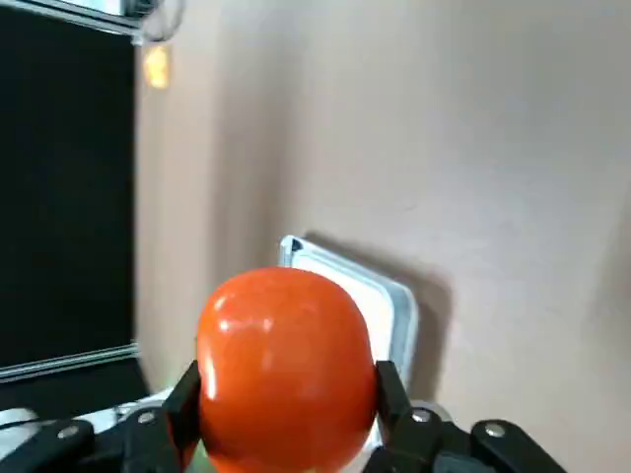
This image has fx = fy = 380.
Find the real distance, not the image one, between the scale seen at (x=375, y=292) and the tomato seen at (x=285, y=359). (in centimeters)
About 17.6 cm.

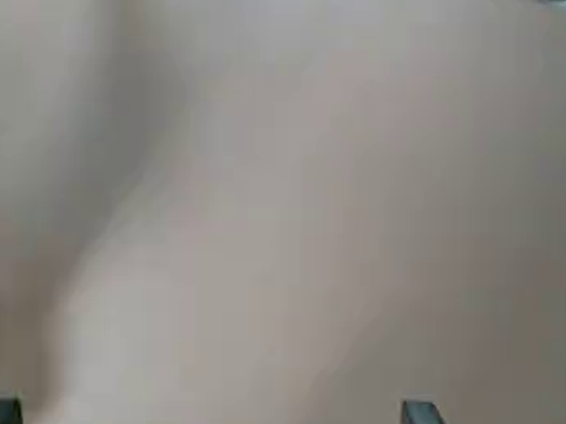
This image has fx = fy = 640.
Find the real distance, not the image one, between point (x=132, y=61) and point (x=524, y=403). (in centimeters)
About 37.9 cm.

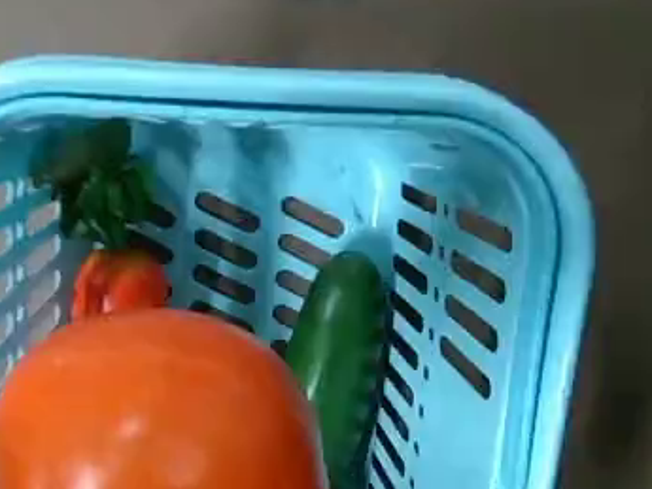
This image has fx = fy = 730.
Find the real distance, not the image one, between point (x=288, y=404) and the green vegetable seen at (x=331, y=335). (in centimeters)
About 19.8 cm.

